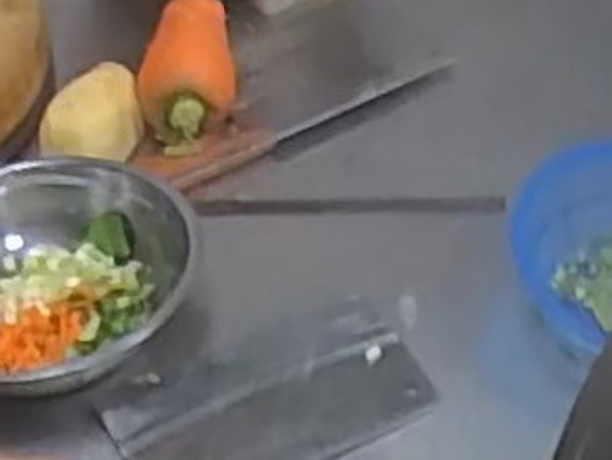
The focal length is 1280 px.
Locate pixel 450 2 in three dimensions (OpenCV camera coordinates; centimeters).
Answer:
(12.4, -19.4, 108.3)

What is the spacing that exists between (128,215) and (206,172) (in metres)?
0.087

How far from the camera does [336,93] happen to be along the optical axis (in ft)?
3.284

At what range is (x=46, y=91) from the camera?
95.0 centimetres

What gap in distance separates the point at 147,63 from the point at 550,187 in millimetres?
335

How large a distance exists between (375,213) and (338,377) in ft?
0.536

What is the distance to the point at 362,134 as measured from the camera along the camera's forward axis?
3.440ft

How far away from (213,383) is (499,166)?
14.21 inches

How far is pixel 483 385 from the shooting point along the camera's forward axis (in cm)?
80.5

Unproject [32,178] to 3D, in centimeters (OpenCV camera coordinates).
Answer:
(-18.5, -3.6, 88.1)

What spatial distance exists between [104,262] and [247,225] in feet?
0.354

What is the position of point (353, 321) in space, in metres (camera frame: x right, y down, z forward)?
(0.031, 0.059, 0.835)

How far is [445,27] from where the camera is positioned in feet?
3.484

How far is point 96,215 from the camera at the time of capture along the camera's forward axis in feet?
2.907

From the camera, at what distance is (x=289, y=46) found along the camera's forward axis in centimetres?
109.7

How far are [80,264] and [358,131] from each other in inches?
11.18

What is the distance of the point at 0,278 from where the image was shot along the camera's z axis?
87.1 centimetres

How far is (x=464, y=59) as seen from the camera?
1052mm
